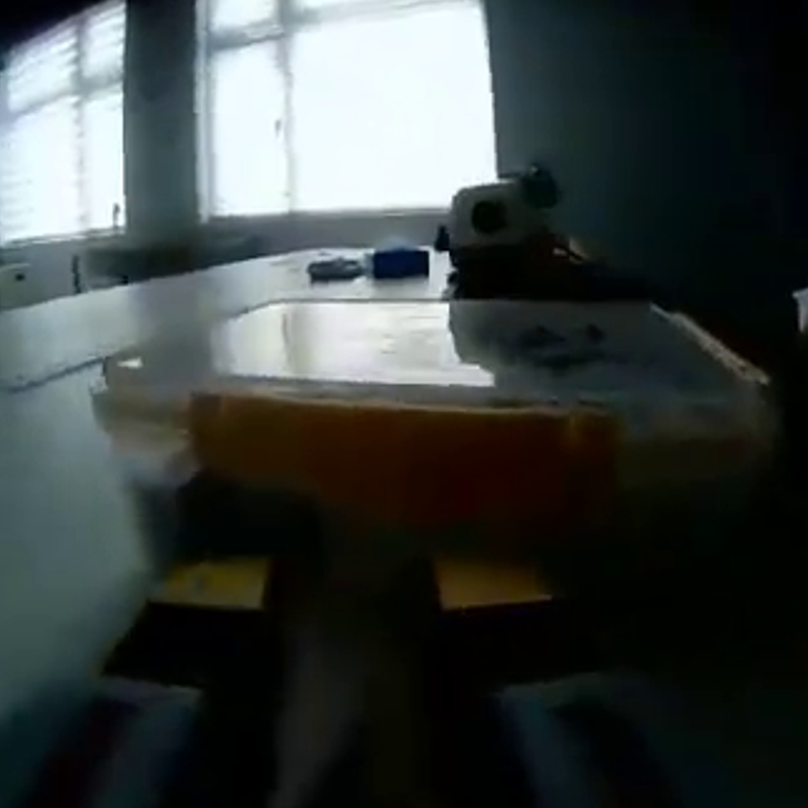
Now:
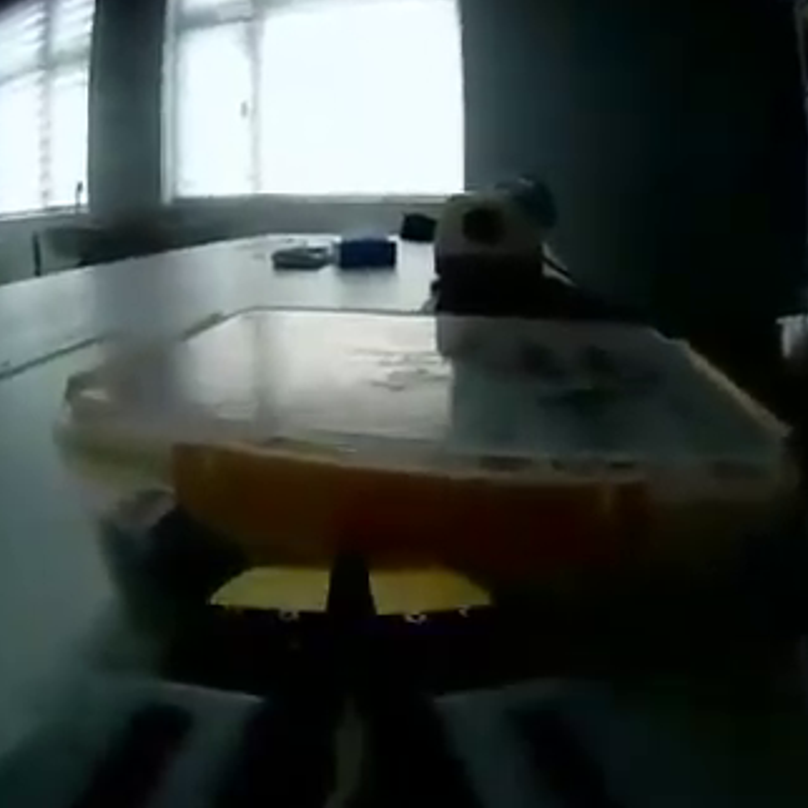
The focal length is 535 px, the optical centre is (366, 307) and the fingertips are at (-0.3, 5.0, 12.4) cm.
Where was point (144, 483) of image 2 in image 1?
[174, 439]
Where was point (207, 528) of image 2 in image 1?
[229, 480]
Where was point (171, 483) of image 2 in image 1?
[190, 432]
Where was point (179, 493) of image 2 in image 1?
[197, 443]
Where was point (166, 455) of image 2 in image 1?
[186, 405]
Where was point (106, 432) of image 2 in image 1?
[143, 394]
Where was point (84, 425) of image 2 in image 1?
[121, 389]
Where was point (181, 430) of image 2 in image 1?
[210, 386]
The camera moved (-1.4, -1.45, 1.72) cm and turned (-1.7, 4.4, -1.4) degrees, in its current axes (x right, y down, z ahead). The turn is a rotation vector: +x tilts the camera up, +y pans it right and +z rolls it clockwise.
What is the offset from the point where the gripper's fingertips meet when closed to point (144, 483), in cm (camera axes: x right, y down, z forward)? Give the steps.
In image 1: (174, 439)
Lens distortion: too large to triangulate
Depth ≈ 15.2 cm
Right of the camera ≈ -7.0 cm
Down from the camera ≈ 5.5 cm
From the fingertips = (right, down, depth) - fingertips = (-7.0, 5.5, 15.2) - (-0.3, 5.0, 12.4) = (-6.7, 0.5, 2.8) cm
Between the fingers? no
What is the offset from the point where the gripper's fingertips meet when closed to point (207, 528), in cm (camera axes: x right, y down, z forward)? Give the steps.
In image 1: (229, 480)
Lens distortion: too large to triangulate
Depth ≈ 14.4 cm
Right of the camera ≈ -4.7 cm
Down from the camera ≈ 6.5 cm
From the fingertips = (right, down, depth) - fingertips = (-4.7, 6.5, 14.4) - (-0.3, 5.0, 12.4) = (-4.4, 1.5, 2.0) cm
Between the fingers? no
